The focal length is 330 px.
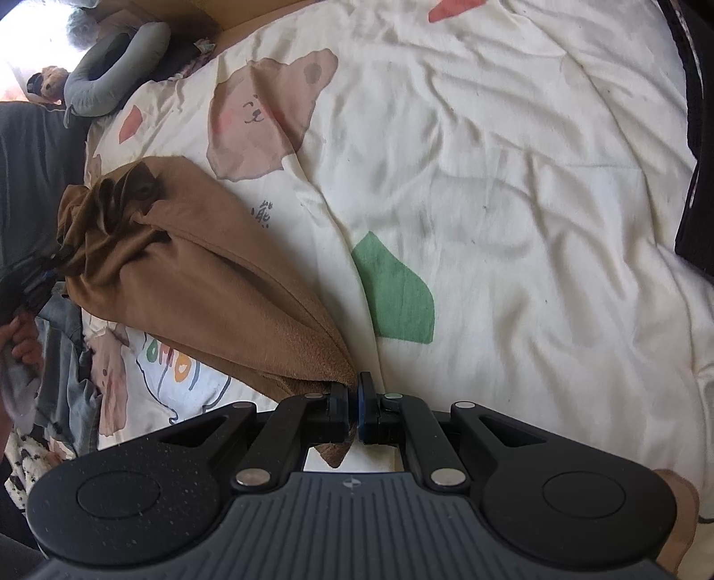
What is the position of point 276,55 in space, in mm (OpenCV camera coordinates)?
(-93, -295, 302)

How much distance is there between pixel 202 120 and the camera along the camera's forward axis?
0.356m

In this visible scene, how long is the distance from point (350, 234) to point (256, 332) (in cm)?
8.8

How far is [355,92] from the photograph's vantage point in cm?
23.4

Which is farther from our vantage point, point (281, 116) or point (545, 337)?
point (281, 116)

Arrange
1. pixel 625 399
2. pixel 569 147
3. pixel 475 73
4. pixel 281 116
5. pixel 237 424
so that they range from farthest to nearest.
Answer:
pixel 281 116 > pixel 475 73 > pixel 569 147 > pixel 625 399 > pixel 237 424

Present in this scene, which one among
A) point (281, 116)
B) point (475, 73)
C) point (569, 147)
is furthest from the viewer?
point (281, 116)

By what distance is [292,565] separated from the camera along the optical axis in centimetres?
3.6

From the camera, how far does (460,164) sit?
182mm

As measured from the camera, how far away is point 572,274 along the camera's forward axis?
0.460 feet

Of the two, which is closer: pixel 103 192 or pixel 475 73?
pixel 475 73

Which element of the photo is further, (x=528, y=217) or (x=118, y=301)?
(x=118, y=301)

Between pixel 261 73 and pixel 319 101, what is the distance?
0.123 metres

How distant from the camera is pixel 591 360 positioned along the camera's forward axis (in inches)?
5.06

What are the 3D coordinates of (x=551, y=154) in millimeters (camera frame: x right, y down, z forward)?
(115, -87, 152)

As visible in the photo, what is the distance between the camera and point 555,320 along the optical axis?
142mm

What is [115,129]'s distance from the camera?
1.492 ft

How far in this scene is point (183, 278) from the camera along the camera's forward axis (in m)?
0.206

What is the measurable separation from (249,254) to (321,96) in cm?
17.0

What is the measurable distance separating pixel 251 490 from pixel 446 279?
15.1 centimetres

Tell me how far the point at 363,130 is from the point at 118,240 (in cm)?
23.1

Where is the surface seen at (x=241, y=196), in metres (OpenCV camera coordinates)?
(-0.104, -0.098, 0.279)

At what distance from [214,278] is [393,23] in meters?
0.284
